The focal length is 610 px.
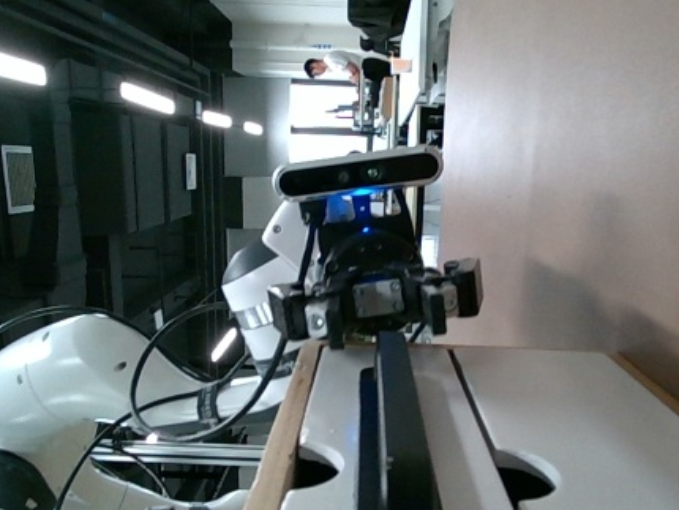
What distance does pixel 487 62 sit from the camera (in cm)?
89.8

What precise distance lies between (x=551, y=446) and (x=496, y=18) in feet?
2.42

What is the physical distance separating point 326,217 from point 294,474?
21.8cm

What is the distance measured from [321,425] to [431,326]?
12.3 centimetres

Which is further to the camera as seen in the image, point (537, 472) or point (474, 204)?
point (474, 204)

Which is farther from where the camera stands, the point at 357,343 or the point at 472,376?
the point at 357,343

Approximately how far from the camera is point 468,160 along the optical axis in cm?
104.1

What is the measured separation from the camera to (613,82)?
422 millimetres

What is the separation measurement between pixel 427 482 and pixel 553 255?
42.2 centimetres

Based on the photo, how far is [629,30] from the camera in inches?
15.71

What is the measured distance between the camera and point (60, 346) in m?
0.59

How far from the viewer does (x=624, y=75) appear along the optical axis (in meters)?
0.40

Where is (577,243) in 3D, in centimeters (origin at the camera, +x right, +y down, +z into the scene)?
(18.9, -0.9, 47.6)

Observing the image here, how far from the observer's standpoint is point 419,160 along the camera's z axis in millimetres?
399

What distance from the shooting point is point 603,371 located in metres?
0.34

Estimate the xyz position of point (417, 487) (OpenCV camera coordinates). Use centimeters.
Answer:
(2.0, 6.0, 15.2)

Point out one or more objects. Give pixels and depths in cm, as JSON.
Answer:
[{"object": "handle", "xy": [398, 496], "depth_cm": 15.1}]
